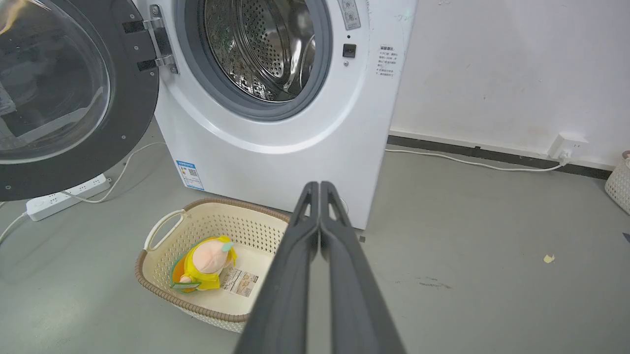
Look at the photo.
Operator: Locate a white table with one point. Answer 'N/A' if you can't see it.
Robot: N/A
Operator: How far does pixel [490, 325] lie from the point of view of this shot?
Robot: 50.9 cm
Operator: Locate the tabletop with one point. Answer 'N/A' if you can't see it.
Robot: N/A
